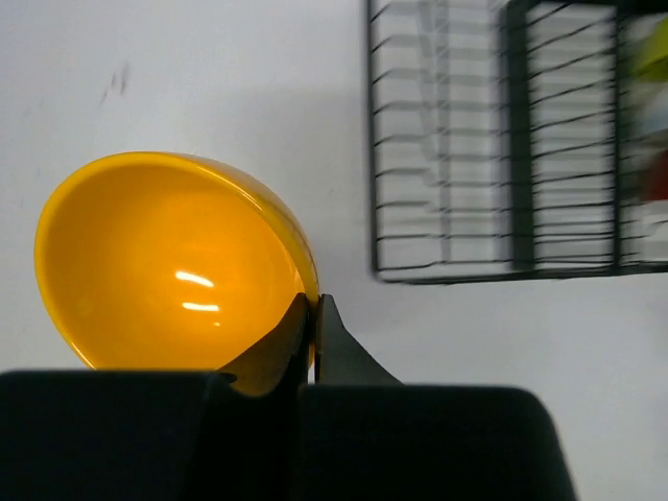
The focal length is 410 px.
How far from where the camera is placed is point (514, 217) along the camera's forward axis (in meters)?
0.39

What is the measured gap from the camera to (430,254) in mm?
416

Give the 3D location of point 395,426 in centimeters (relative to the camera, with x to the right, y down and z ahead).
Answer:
(0.5, 1.3, 3.1)

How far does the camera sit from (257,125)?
381 mm

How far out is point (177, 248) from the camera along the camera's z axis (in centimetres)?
18.2

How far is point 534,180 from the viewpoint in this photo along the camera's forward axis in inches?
15.29

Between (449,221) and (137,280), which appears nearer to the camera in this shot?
(137,280)

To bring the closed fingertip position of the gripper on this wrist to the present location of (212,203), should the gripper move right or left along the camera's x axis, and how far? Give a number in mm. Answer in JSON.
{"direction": "left", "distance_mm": 45}

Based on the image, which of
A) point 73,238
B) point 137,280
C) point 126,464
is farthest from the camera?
point 137,280

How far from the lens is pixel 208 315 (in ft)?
0.62

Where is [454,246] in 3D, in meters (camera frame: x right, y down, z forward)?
(0.125, -0.007, 0.419)

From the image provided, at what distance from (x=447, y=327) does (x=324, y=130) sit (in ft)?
0.77

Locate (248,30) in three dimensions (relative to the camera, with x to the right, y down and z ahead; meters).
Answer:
(-0.077, -0.205, 0.374)

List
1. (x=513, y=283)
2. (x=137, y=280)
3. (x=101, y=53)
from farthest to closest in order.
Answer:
(x=513, y=283) → (x=101, y=53) → (x=137, y=280)

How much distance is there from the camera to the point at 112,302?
0.565 ft

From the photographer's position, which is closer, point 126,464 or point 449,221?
point 126,464

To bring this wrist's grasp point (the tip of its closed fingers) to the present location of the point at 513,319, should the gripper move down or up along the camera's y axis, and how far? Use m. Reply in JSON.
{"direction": "down", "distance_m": 0.054}

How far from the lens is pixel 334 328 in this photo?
0.11m

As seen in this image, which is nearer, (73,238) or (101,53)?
(73,238)

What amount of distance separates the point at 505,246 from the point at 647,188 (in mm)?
160

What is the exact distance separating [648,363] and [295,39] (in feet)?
1.72

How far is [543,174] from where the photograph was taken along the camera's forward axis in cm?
42.8

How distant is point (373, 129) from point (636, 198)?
29.8cm

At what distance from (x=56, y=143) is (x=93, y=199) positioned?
26.7cm

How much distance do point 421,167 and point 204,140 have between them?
0.21 metres

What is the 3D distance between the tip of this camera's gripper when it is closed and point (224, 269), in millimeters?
58

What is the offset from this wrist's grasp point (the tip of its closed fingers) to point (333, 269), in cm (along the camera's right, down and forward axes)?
(0.7, -0.1, 25.2)
